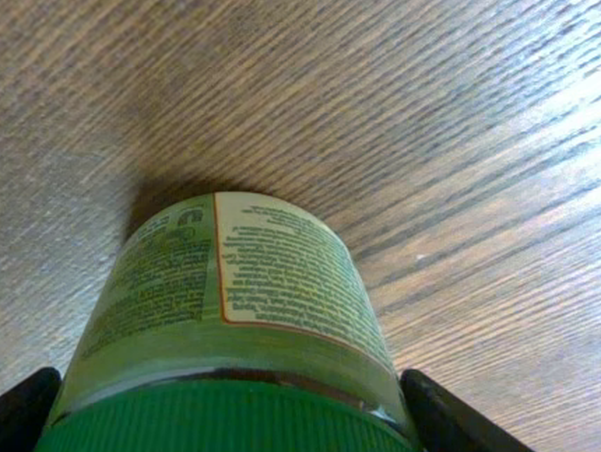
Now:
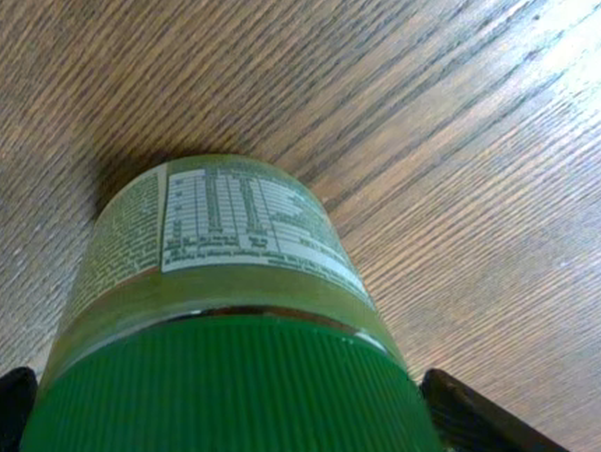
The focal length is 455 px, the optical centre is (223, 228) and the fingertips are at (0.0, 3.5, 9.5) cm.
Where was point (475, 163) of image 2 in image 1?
[578, 246]
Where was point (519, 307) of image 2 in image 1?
[587, 392]
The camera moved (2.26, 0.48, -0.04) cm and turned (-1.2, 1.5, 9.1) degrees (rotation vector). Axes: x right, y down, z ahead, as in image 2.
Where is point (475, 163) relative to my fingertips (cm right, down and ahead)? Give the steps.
In image 1: (578, 246)
Lens distortion: small
Corrected for the turn = (578, 246) rotated by (1.2, -1.5, -9.1) degrees = (557, 182)
Parallax in x = 557 - 475 = 82 px
Pixels from centre = 557 - 223 = 334 px
Depth = (focal length * move right - pixels from centre * move ahead) / parallax = (455 * 2.26 - 334 * (-0.04)) / 82 = (1028.3 - (-13.36)) / 82 = 1041.66 / 82 = 12.7 cm
Right of the camera = (x - centre x) * depth / focal length = (475 - 223) * 12.7 / 455 = 7.0 cm
Down from the camera = (y - centre y) * depth / focal length = (163 - 228) * 12.7 / 455 = -1.8 cm
From the fingertips = (right, down, depth) - fingertips = (7.0, -1.8, 12.7) - (0.0, 3.5, 9.5) = (7.0, -5.3, 3.2) cm
Between the fingers? no
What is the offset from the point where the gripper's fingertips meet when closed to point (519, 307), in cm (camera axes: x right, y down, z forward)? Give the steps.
In image 1: (587, 392)
Lens distortion: small
Corrected for the turn = (587, 392) rotated by (1.2, -1.5, -9.1) degrees = (586, 321)
Parallax in x = 586 - 519 = 67 px
Pixels from centre = 586 - 223 = 363 px
Depth = (focal length * move right - pixels from centre * move ahead) / parallax = (455 * 2.26 - 363 * (-0.04)) / 67 = (1028.3 - (-14.52)) / 67 = 1042.82 / 67 = 15.6 cm
Right of the camera = (x - centre x) * depth / focal length = (519 - 223) * 15.6 / 455 = 10.1 cm
Down from the camera = (y - centre y) * depth / focal length = (307 - 228) * 15.6 / 455 = 2.7 cm
From the fingertips = (right, down, depth) - fingertips = (10.1, 2.7, 15.6) - (0.0, 3.5, 9.5) = (10.1, -0.8, 6.1) cm
Between the fingers? no
